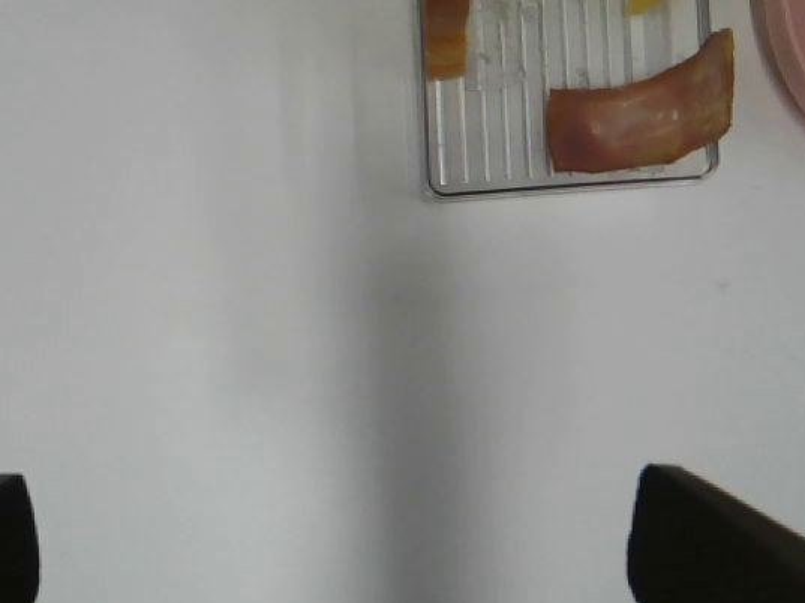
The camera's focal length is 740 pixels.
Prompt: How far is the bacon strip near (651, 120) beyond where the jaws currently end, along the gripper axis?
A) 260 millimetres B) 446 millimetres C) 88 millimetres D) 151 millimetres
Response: A) 260 millimetres

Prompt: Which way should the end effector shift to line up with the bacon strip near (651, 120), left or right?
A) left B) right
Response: B) right

